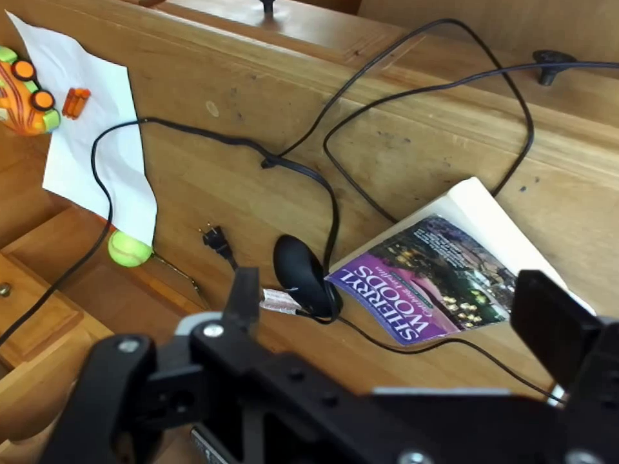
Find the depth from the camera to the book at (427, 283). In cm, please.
37.4cm
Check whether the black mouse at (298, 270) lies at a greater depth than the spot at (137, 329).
nope
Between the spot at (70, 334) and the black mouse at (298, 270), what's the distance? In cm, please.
35.0cm
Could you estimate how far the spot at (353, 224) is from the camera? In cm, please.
44.2cm
